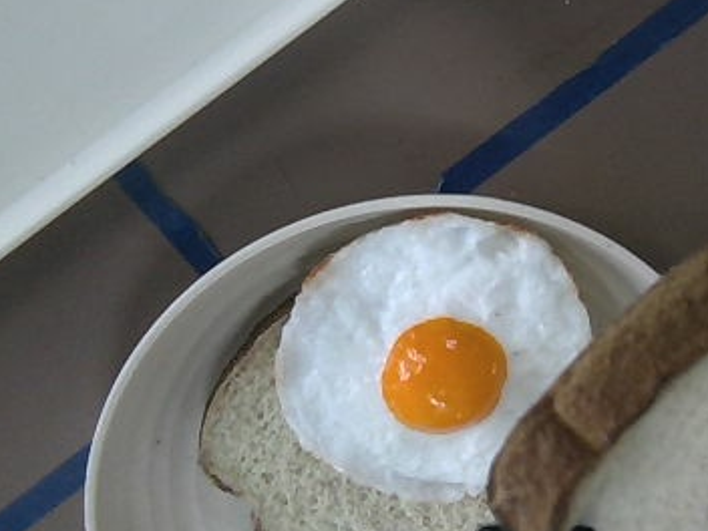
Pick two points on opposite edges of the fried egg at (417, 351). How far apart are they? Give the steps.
Actual size ~ 8.6 cm
Edge pixels: (336, 465), (507, 227)
Size in pixels = sqrt((507 - 336)**2 + (465 - 227)**2) = 293 px
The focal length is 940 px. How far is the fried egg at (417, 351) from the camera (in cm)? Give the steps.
Depth = focal length * actual size / size in pixels = 940 * 8.6 / 293 = 27.6 cm
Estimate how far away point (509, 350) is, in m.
0.265
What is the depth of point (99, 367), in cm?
28.2
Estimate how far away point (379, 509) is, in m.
0.285
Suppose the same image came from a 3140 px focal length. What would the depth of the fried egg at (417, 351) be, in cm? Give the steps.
Depth = focal length * actual size / size in pixels = 3140 * 8.6 / 293 = 92.2 cm
